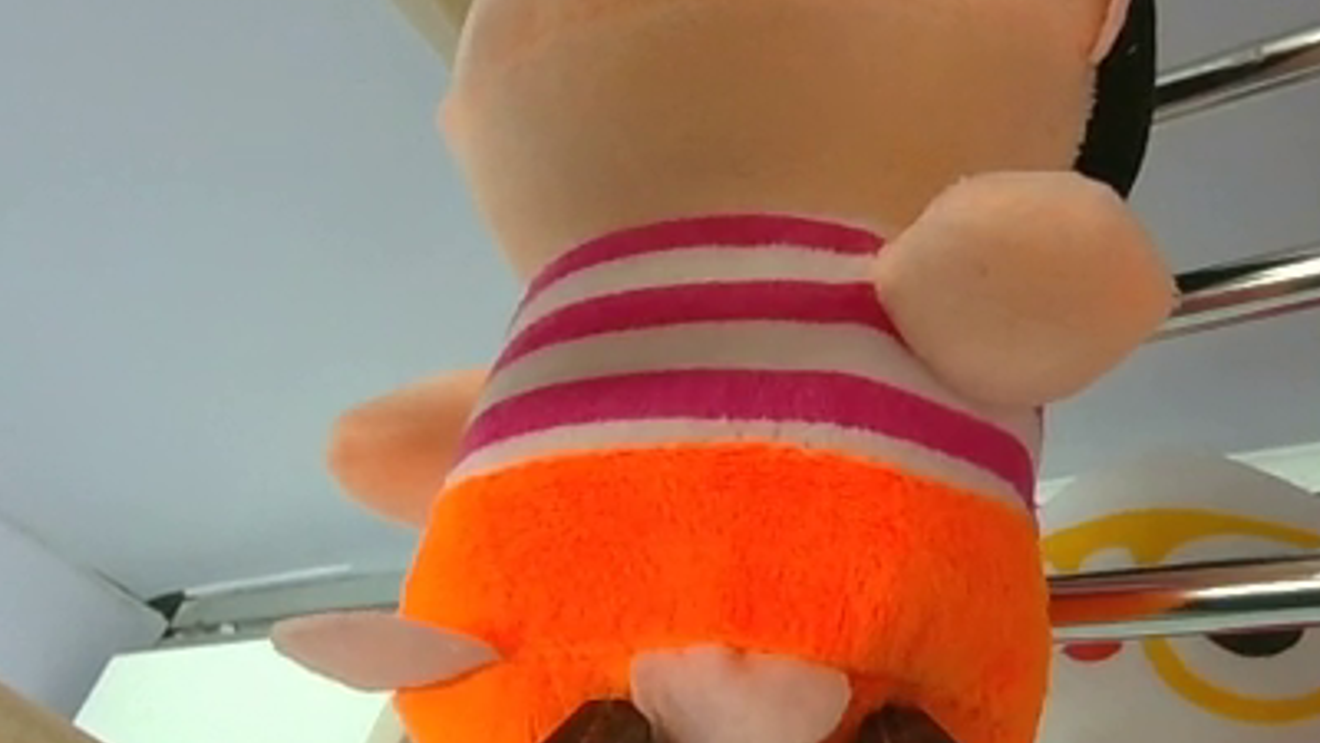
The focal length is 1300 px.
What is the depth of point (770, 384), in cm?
14.0
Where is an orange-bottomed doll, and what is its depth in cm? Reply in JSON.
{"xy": [763, 325], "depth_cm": 14.4}
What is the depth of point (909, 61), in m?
0.155
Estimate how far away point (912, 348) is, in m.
0.145
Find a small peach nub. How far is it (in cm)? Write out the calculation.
Location: (740, 705)
Edge pixels: (655, 734), (829, 734)
Span in pixels = 829 - 655 = 174 px
Real span ≈ 1.7 cm
Depth = focal length * real span / span in pixels = 1300 * 1.7 / 174 = 12.7 cm
